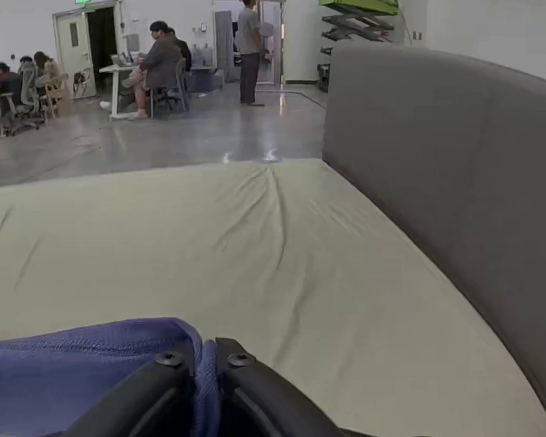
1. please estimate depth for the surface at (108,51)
It's 5152mm away.
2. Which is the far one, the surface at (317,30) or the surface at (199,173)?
the surface at (317,30)
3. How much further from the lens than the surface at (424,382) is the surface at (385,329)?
Looks like 102mm.
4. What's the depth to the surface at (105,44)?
It's about 5033mm away.
